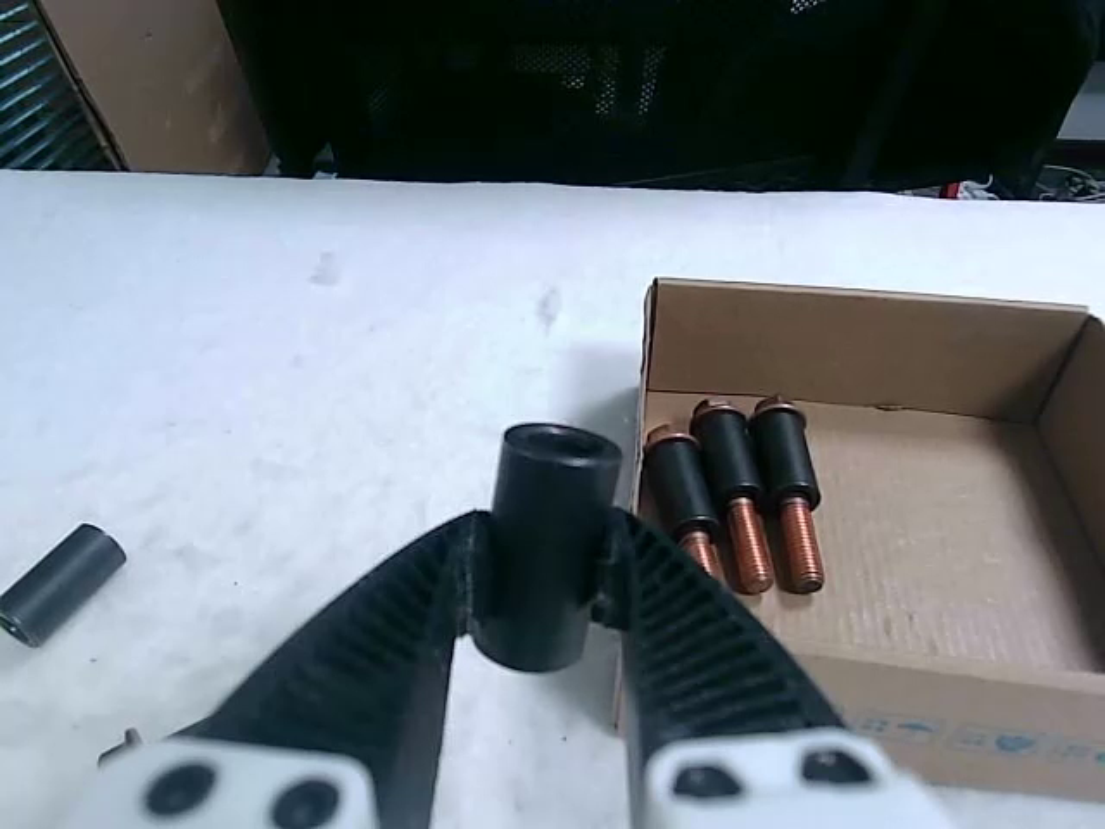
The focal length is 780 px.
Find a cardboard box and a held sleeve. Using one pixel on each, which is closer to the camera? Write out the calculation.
Cardboard box: pixel (865, 346), depth ~ 27.8 cm
Held sleeve: pixel (553, 470), depth ~ 12.4 cm
Compare the depths: 12.4 < 27.8
Answer: held sleeve
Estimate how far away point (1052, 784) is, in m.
0.188
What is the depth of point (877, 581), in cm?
23.9
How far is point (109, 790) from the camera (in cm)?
7.0
